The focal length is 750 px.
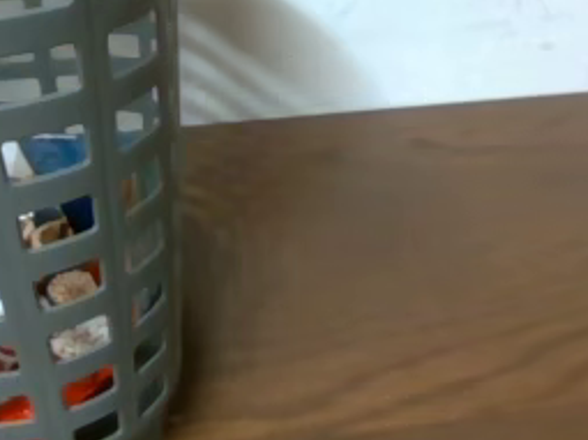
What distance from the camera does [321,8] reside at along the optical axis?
22.93 inches

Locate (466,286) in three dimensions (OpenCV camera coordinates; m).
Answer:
(0.096, 0.037, 0.415)

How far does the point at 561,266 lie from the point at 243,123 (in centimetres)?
29.8

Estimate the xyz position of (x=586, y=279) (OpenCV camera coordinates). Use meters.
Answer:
(0.164, 0.033, 0.416)

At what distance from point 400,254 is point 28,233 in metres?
0.267

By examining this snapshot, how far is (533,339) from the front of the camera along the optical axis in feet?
1.234

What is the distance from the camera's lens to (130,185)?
24.7cm

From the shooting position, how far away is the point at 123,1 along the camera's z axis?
0.197 m

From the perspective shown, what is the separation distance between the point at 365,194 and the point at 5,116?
0.344 meters

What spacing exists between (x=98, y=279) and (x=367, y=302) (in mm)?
193

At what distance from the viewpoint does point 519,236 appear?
0.457 metres

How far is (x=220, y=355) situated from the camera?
0.378m

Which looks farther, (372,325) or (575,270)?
(575,270)

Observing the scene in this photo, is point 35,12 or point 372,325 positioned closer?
point 35,12

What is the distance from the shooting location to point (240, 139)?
1.963 feet

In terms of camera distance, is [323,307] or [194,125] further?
[194,125]

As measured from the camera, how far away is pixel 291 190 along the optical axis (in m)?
0.522

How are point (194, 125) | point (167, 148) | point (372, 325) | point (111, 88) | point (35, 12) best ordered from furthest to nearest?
point (194, 125), point (372, 325), point (167, 148), point (111, 88), point (35, 12)

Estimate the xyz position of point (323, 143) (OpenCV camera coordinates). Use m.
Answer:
(0.024, -0.059, 0.583)

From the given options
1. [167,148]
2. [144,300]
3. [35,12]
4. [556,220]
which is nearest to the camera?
[35,12]

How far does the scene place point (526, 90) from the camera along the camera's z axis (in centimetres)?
63.8

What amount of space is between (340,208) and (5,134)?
0.323 metres

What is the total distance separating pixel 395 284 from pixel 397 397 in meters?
0.088
